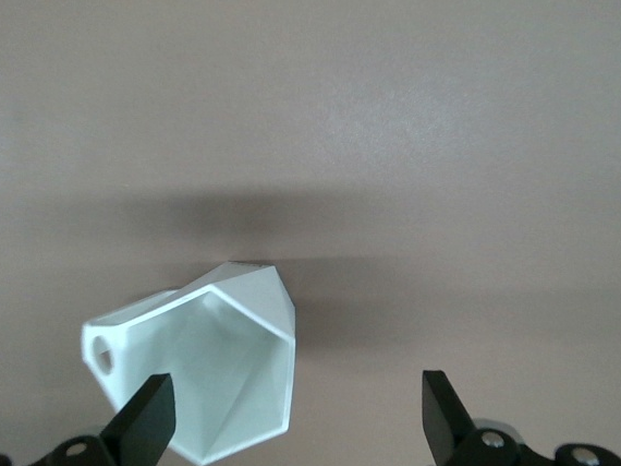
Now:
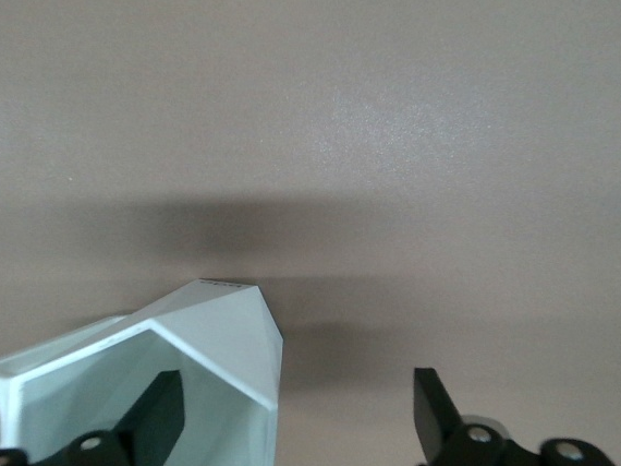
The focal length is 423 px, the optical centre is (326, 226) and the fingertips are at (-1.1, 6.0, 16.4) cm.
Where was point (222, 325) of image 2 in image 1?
[252, 292]
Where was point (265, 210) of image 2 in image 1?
[281, 202]
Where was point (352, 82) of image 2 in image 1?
[352, 93]
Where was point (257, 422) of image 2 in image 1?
[279, 361]
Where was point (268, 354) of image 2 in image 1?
[287, 312]
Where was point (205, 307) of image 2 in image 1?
[241, 278]
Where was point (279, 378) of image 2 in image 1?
[295, 331]
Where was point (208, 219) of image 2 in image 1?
[234, 212]
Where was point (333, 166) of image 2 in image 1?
[340, 163]
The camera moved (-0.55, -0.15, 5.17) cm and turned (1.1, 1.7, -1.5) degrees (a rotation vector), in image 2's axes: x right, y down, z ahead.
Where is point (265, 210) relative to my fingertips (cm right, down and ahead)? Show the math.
In image 1: (281, 202)
Lens distortion: small
Without the rotation = (281, 202) rotated by (-1.1, -1.7, 1.5) degrees = (269, 209)
Parallax in x = 269 - 265 = 4 px, too small to triangulate
Estimated depth ≈ 21.2 cm
Right of the camera = (x - centre x) · depth / focal length = (265 - 326) · 21.2 / 423 = -3.1 cm
Down from the camera = (y - centre y) · depth / focal length = (210 - 226) · 21.2 / 423 = -0.8 cm
Offset = (right, down, depth) - fingertips = (-3.1, -0.8, 21.2) - (-1.1, 6.0, 16.4) = (-2.0, -6.8, 4.8) cm
Would the fingertips close on that exact spot? no
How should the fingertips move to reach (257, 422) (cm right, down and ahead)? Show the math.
In image 1: (279, 361)
Lens distortion: small
Without the rotation = (279, 361) rotated by (-1.1, -1.7, 1.5) degrees = (262, 369)
Parallax in y = 369 - 422 = -53 px
Pixels from centre = 369 - 226 = 143 px
Depth = (focal length · move down - pixels from centre · move ahead) / parallax = (423 · (-0.15) - 143 · 5.17) / (-53) = (-63.45 - 739.31) / (-53) = -802.76 / (-53) = 15.1 cm
Right of the camera = (x - centre x) · depth / focal length = (257 - 326) · 15.1 / 423 = -2.5 cm
Down from the camera = (y - centre y) · depth / focal length = (422 - 226) · 15.1 / 423 = 7.0 cm
Offset = (right, down, depth) - fingertips = (-2.5, 7.0, 15.1) - (-1.1, 6.0, 16.4) = (-1.4, 1.0, -1.3) cm
Would the fingertips close on that exact spot? yes
